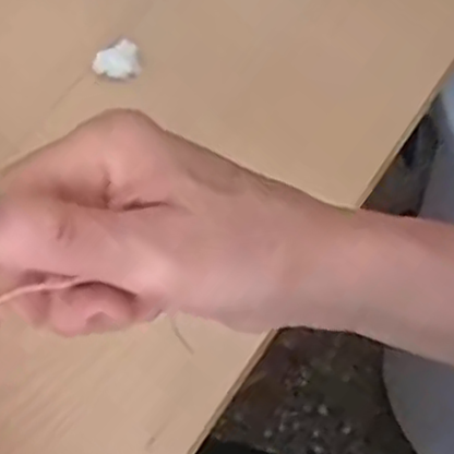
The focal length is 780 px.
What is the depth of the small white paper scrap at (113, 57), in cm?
48.8
